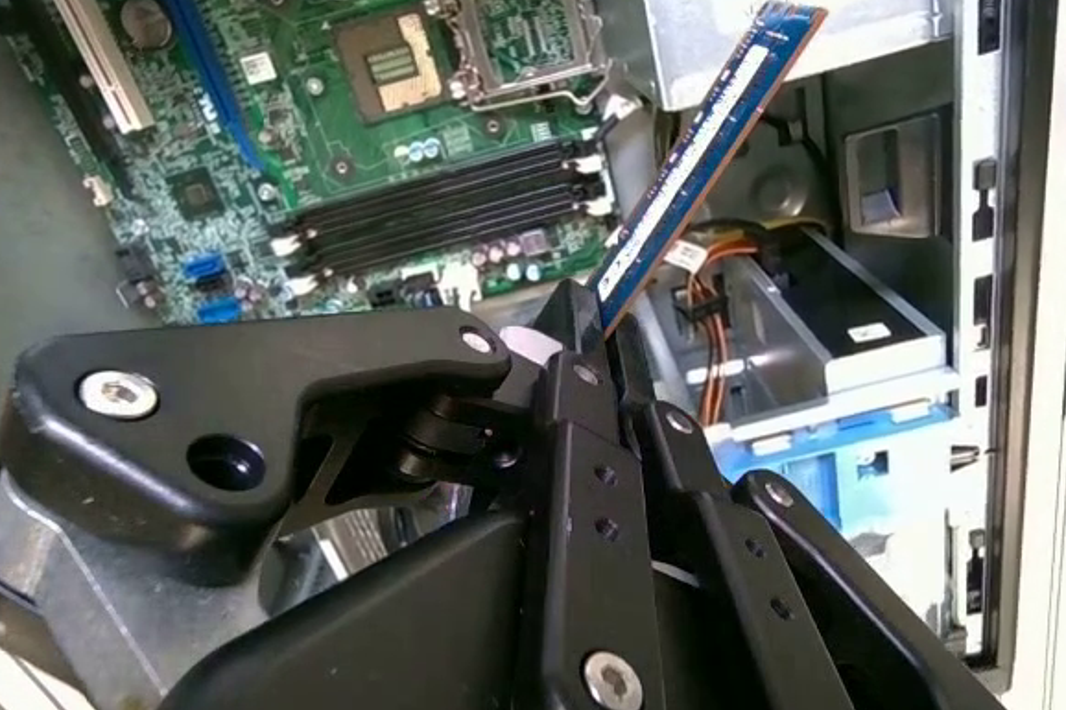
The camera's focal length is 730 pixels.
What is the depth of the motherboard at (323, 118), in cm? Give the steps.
Actual size ≈ 25.3 cm
Edges: (50, 118), (598, 118)
Size in the image = 598 - 50 = 548 px
Depth = focal length * actual size / size in the image = 730 * 25.3 / 548 = 33.7 cm
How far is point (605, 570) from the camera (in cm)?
7.9
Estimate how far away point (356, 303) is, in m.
0.379
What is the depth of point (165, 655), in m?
0.063
